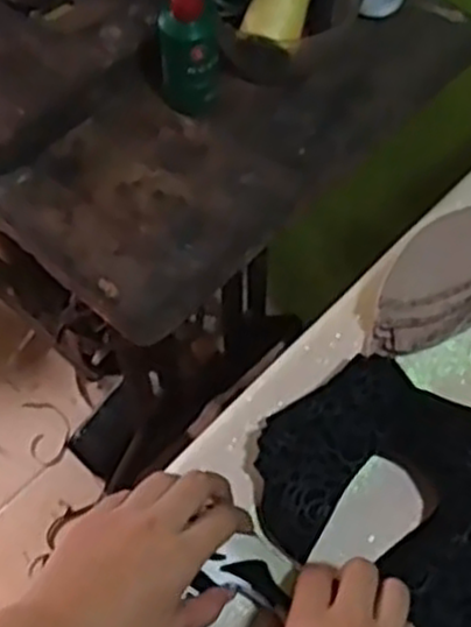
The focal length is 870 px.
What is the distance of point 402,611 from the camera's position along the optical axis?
1.421 ft

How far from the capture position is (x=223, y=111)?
680mm

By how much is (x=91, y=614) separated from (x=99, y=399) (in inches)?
36.63

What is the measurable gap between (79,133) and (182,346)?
0.575 metres

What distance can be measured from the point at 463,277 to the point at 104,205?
0.848ft

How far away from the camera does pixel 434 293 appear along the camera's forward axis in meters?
0.549

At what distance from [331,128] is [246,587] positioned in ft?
1.151

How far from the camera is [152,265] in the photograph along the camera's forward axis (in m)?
0.614

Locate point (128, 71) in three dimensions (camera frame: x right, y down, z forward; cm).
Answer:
(-8.0, -18.1, 67.7)

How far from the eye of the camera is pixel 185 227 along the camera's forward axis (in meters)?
0.624

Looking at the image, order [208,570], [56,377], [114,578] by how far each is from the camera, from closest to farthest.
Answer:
[114,578] → [208,570] → [56,377]

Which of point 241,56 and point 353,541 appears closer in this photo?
point 353,541

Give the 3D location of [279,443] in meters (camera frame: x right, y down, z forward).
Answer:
(0.026, 0.076, 0.505)

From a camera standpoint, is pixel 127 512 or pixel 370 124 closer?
pixel 127 512

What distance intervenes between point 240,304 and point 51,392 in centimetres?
36.5

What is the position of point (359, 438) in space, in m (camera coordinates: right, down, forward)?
(0.074, 0.074, 0.511)

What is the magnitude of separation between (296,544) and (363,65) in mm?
372

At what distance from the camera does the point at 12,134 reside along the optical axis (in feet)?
2.104

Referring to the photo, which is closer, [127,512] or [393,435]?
[127,512]

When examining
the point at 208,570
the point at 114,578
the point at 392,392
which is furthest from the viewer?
the point at 392,392

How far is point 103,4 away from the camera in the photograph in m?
0.700

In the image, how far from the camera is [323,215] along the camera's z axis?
44.39 inches

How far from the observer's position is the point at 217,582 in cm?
47.2
